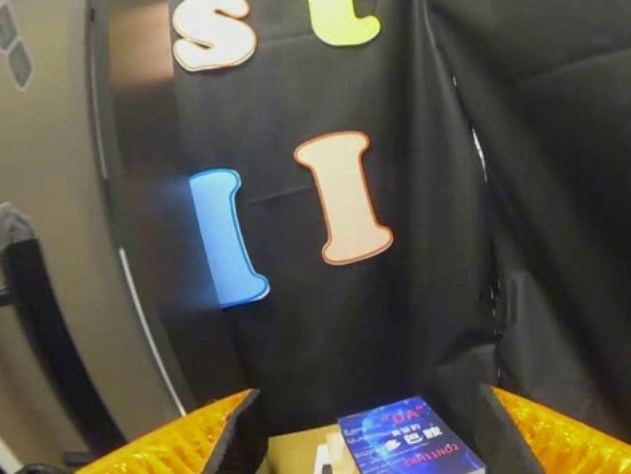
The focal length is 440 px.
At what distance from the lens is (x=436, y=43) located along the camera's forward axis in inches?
35.43

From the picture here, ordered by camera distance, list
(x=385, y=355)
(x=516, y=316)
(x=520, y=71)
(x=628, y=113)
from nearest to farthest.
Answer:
1. (x=628, y=113)
2. (x=520, y=71)
3. (x=516, y=316)
4. (x=385, y=355)

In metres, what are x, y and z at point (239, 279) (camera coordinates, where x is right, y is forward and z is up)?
(-0.153, 0.847, -0.096)

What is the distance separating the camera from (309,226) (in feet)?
2.996

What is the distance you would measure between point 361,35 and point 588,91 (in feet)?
1.911

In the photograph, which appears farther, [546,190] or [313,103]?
[313,103]

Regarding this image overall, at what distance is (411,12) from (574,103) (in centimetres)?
57.5

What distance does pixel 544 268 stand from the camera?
775 millimetres

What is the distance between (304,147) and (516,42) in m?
0.497

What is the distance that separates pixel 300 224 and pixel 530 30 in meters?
0.629

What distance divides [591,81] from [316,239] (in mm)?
639

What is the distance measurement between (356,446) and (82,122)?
0.641 metres

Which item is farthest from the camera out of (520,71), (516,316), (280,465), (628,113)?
(516,316)

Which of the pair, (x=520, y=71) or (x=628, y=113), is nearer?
(x=628, y=113)

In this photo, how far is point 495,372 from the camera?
91.6 centimetres

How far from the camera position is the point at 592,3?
0.438m

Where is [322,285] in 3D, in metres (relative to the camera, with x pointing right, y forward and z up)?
(0.015, 0.927, -0.121)

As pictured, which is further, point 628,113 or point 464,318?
point 464,318

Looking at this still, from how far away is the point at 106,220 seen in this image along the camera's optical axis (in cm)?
32.5

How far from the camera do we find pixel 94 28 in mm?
303

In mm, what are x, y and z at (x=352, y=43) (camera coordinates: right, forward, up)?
(75, 907, 512)

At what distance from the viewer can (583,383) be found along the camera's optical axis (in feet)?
2.330

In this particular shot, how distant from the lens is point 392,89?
932 millimetres
